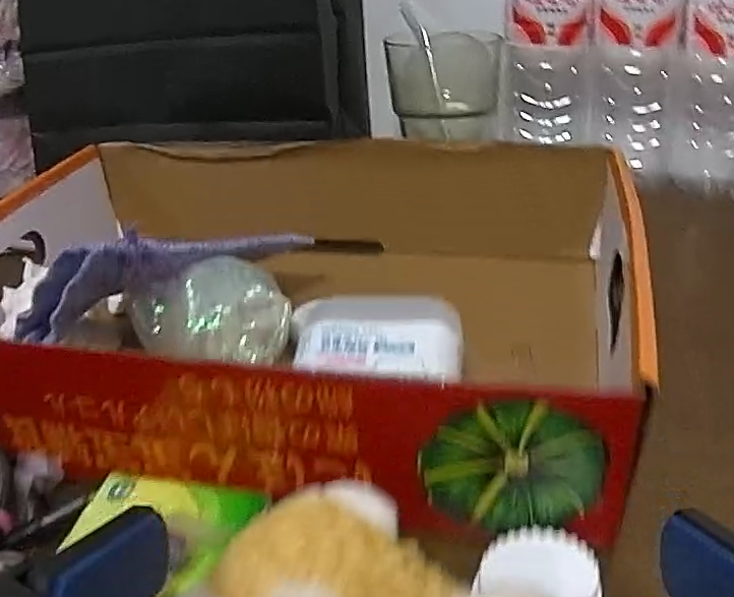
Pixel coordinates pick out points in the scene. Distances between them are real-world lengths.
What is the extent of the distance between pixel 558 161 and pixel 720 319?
125mm

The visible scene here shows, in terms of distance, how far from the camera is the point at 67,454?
28.1cm

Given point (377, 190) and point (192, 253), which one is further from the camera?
point (377, 190)

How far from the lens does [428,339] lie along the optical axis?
285 mm

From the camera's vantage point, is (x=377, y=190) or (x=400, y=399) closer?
(x=400, y=399)

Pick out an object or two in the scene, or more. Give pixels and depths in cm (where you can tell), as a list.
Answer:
- shiny wrapped ball [211,310]: 31.5 cm
- white plastic pack [379,341]: 28.4 cm
- green packet [181,514]
- white ridged cap [542,580]

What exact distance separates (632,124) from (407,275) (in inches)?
8.71

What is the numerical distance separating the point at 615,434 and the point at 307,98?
35.3 centimetres

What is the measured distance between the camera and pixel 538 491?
0.758 feet

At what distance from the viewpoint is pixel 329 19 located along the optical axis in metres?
0.491

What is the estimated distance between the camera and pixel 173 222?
48.3 cm

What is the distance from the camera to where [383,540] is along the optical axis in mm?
178

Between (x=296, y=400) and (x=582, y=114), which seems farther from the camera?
(x=582, y=114)

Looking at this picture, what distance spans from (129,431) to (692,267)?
1.087 ft

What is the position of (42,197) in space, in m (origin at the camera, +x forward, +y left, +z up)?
(0.422, 0.195, 0.061)

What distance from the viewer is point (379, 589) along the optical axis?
0.165 m

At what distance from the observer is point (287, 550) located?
0.560 ft

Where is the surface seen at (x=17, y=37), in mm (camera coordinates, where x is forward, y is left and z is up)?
(568, 298, 223)
